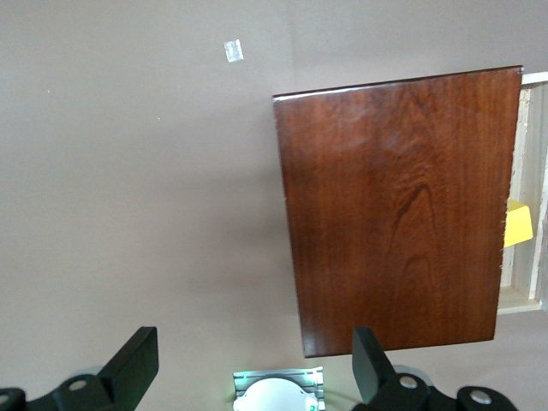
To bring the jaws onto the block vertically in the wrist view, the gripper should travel 0.020 meters up.
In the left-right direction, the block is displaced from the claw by 0.328 meters right.
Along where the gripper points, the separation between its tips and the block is 0.272 meters.
